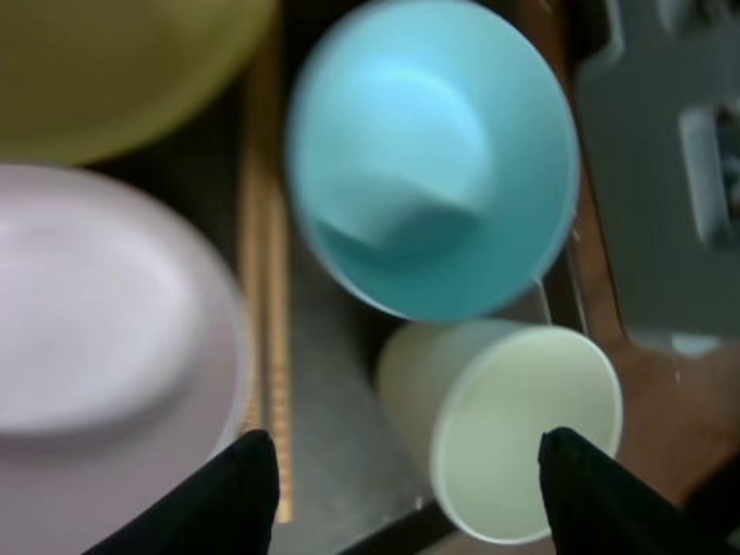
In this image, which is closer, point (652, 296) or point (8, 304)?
point (8, 304)

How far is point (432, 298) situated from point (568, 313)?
0.11 m

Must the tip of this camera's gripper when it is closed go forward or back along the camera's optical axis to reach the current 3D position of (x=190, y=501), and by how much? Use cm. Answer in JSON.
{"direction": "back", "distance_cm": 2.8}

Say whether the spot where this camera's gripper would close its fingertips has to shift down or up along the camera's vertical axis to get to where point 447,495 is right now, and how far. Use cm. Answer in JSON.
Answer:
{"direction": "down", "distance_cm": 3.5}

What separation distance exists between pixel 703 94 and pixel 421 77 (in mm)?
119

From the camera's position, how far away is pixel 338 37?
163 millimetres

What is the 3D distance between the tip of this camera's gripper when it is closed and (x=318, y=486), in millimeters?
152

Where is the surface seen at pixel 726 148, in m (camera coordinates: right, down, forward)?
(0.152, -0.055, 0.201)

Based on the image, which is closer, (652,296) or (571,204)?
(571,204)

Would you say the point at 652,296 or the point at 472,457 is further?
the point at 652,296

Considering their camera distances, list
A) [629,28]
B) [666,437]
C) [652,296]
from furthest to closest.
[666,437]
[652,296]
[629,28]

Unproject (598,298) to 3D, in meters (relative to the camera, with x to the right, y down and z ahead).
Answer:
(0.132, 0.012, 0.279)

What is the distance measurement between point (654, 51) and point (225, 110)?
0.18m

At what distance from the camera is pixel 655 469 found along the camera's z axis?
311mm

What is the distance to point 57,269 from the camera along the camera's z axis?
0.18 metres

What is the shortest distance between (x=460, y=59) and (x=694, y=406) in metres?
0.28

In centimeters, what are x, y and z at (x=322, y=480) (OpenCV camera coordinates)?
(-2.1, 9.3, 23.1)

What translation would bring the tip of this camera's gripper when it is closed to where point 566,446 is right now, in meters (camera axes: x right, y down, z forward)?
(0.027, -0.005, -0.013)

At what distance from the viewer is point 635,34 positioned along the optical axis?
0.22m

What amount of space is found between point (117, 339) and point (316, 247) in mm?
86

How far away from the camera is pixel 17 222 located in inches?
6.67

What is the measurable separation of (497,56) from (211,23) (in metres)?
0.11

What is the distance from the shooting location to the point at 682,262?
9.34 inches

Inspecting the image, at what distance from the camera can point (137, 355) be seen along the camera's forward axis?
0.20m

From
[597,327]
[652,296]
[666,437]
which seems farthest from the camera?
[666,437]

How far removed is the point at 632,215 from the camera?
25.3 centimetres

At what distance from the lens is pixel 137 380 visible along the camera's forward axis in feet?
0.65
